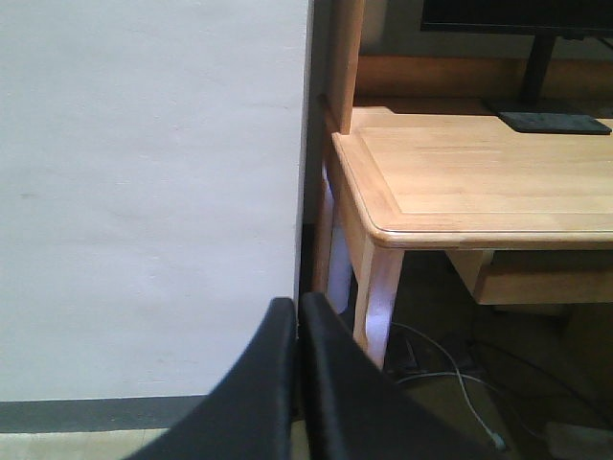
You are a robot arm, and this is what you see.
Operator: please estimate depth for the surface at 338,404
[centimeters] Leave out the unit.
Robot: 7.2
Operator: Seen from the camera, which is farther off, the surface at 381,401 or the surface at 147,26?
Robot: surface at 147,26
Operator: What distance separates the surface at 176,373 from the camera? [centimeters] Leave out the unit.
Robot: 103.5
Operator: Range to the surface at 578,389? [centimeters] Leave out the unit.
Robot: 129.5
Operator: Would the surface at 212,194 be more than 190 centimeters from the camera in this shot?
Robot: no
